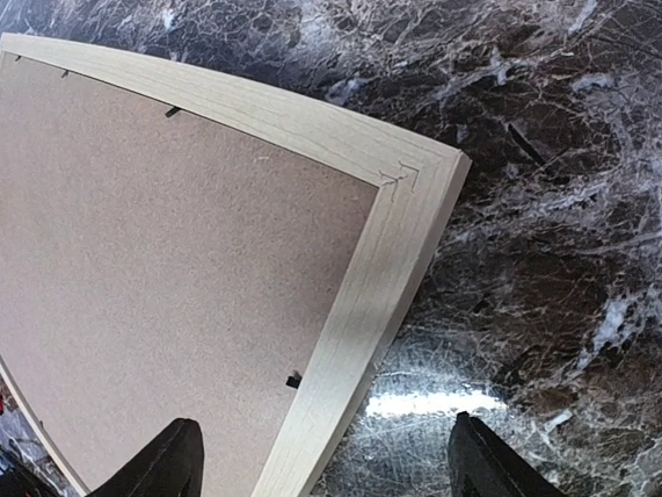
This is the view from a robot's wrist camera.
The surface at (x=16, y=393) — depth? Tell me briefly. Roughly 28.8 cm.
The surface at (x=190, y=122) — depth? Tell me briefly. Roughly 14.8 cm.
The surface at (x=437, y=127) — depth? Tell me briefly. Roughly 12.5 cm.
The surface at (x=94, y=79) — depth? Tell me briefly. Roughly 17.8 cm.
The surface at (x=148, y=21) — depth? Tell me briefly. Roughly 18.6 cm.
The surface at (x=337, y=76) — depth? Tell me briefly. Roughly 13.9 cm.
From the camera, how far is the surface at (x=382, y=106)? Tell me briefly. 13.3 cm or so.
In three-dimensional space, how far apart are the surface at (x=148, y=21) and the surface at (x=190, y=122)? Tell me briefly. Around 10.0 cm, point to point.
